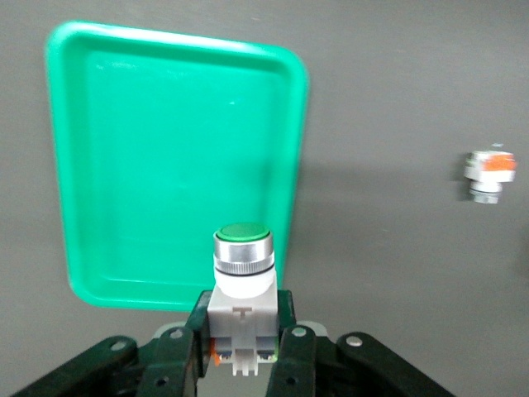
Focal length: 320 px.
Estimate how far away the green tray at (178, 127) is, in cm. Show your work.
Physical size ≈ 33.0 cm
Edges: (147, 308), (181, 35)
Size in pixels = √((181 - 147)² + (308 - 35)²) = 275 px
Distance from the camera = focal length · physical size / size in pixels = 320 · 33.0 / 275 = 38.4 cm
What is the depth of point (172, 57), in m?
0.342
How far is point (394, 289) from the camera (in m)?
0.468
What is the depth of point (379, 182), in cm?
41.1
